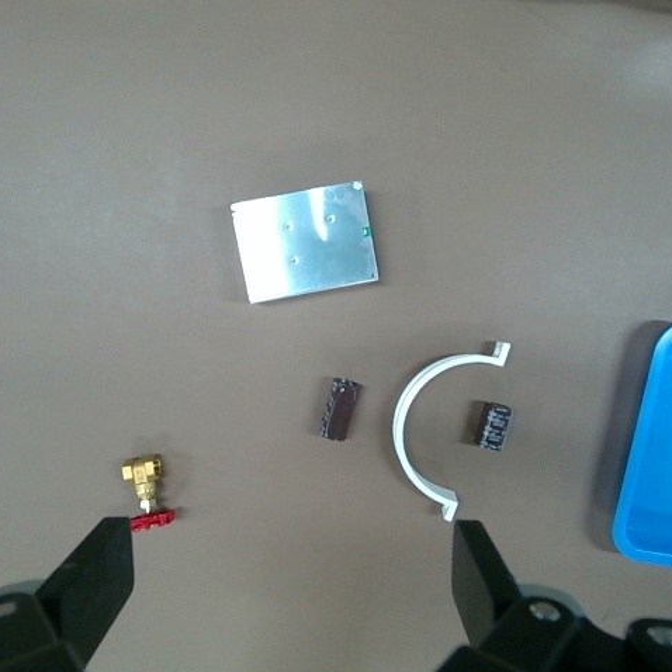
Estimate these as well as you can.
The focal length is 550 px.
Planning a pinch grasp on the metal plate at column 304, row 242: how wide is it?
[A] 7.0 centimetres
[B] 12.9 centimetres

[B]

